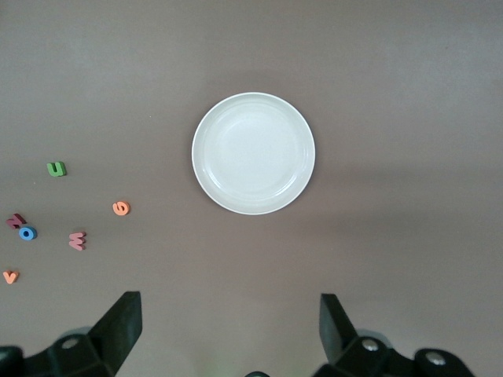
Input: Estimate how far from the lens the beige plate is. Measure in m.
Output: 0.509 meters
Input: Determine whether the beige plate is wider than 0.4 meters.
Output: No
